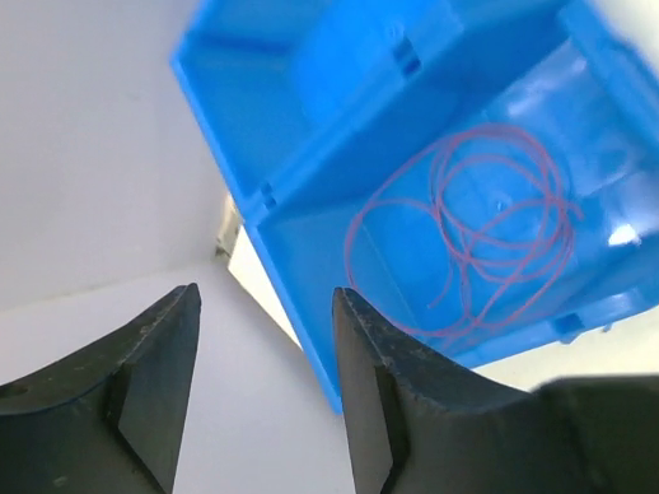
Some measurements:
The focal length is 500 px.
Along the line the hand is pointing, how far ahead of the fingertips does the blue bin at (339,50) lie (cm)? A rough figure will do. around 30 cm
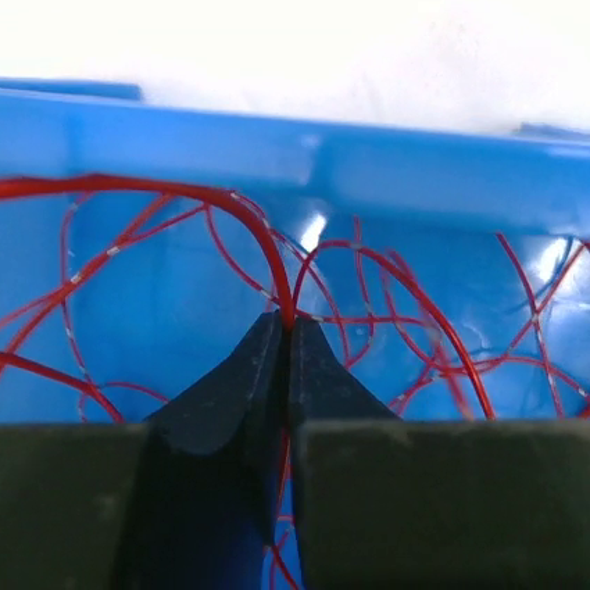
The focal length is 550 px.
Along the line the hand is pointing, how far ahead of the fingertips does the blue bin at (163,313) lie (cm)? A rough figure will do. around 3 cm
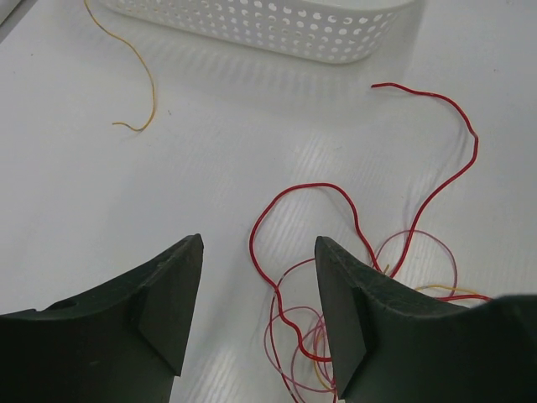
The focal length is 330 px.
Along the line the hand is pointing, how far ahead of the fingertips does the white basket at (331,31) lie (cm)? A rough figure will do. around 19 cm
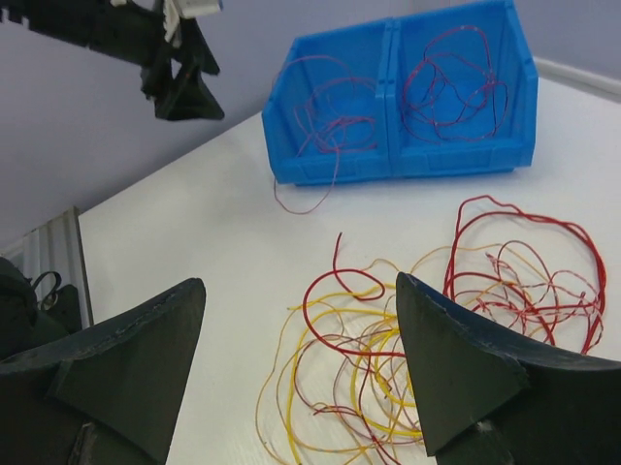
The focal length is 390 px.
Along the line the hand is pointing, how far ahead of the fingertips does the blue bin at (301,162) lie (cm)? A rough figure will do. around 30 cm
